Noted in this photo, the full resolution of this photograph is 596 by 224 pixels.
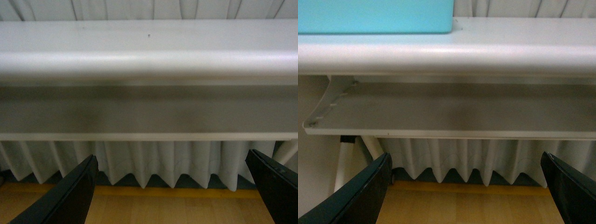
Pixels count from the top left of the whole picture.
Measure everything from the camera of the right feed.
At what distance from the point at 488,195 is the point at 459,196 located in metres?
0.131

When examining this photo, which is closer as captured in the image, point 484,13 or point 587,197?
point 587,197

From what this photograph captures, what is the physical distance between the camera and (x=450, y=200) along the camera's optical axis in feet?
2.702

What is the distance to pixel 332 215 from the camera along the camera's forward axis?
0.060m

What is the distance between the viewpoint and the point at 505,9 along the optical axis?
524 millimetres

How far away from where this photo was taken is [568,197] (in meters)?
0.080

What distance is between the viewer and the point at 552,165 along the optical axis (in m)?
0.089

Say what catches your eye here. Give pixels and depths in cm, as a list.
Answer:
- wooden floor (465, 205): 80.8 cm

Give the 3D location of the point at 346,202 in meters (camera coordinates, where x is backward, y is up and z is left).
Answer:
(-0.065, -0.031, 0.035)

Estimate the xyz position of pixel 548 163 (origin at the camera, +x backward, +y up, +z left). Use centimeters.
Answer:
(-9.3, -2.5, -5.1)

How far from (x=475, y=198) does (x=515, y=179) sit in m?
0.205

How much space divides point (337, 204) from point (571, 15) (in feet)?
2.242

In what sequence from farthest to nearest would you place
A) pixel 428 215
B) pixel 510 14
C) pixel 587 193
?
pixel 428 215 → pixel 510 14 → pixel 587 193

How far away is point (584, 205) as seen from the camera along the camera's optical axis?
72mm

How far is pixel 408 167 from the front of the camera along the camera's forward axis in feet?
2.792

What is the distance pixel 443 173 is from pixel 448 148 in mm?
129

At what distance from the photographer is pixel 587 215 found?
2.80 inches
